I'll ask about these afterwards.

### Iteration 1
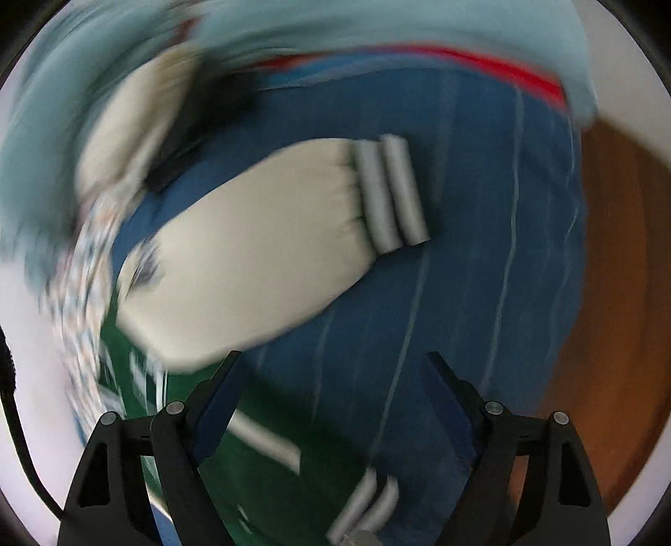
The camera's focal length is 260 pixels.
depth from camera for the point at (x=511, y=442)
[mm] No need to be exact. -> 51mm.

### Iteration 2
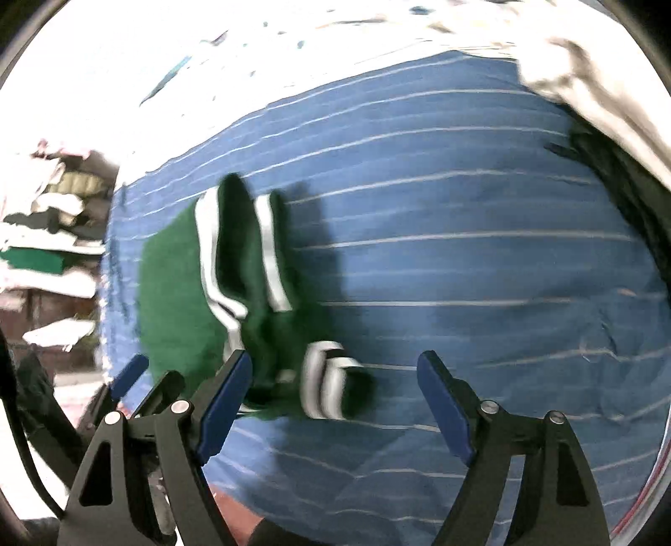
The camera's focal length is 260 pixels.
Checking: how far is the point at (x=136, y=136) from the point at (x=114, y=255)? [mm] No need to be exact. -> 530mm.
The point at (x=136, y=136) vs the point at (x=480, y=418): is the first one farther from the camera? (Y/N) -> Y.
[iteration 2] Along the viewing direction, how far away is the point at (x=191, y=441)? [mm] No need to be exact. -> 53mm.

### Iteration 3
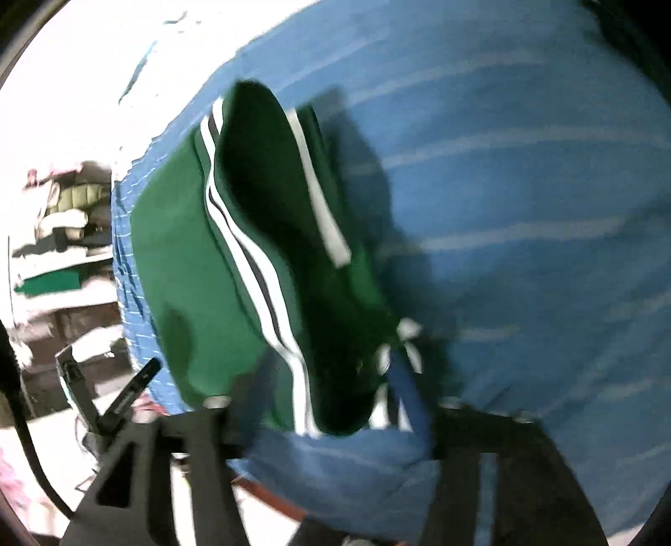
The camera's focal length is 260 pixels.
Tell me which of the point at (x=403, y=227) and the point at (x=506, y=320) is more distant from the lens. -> The point at (x=403, y=227).
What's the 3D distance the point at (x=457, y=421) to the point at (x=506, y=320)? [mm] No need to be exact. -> 90mm.
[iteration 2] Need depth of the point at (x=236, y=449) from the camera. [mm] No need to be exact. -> 351mm.
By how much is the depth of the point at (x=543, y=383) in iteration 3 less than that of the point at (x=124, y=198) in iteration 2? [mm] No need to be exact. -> 532mm.
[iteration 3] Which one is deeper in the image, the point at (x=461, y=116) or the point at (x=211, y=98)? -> The point at (x=211, y=98).
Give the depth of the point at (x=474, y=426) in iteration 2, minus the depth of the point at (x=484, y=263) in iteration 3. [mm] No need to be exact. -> -70mm.
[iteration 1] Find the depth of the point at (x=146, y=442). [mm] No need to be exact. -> 52mm.
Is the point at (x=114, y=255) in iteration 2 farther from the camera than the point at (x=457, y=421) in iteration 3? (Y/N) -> Y.
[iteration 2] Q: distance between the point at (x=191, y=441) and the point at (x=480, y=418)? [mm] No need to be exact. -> 87mm.
